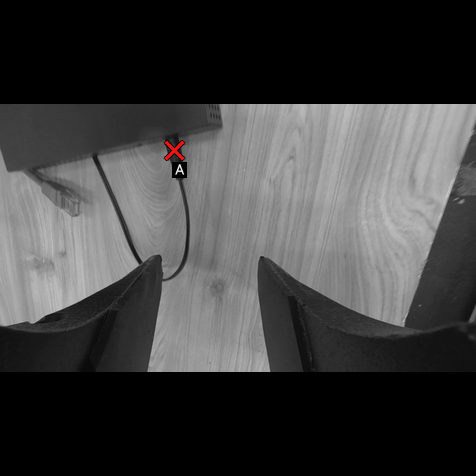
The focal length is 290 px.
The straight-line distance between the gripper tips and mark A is 72 mm.
